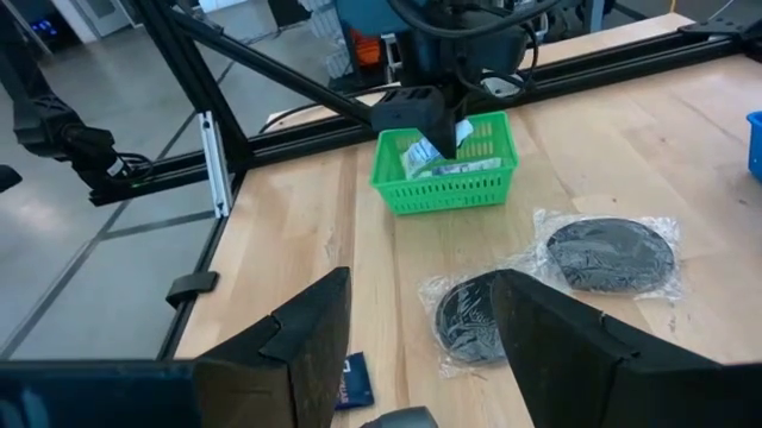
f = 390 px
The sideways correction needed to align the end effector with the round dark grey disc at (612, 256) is 18 centimetres right.
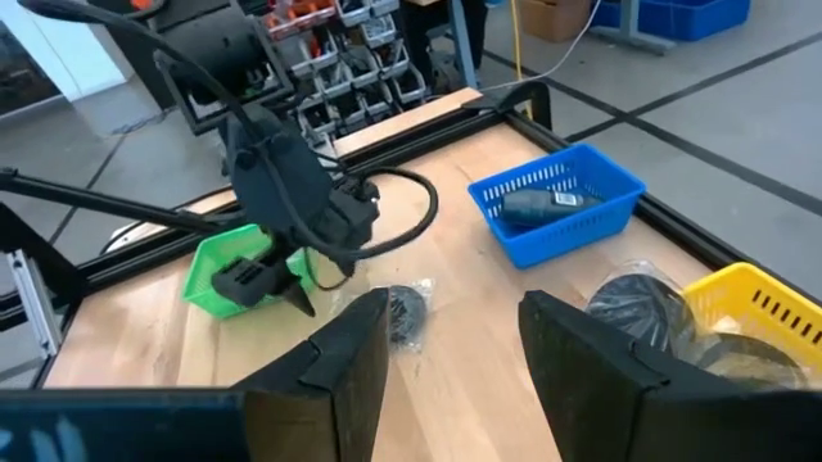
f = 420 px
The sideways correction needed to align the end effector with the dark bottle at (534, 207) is 12 centimetres right.
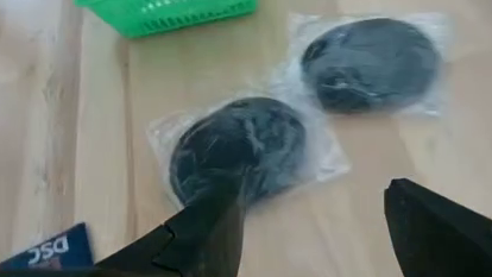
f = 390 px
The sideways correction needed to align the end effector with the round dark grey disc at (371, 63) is 6 centimetres right.
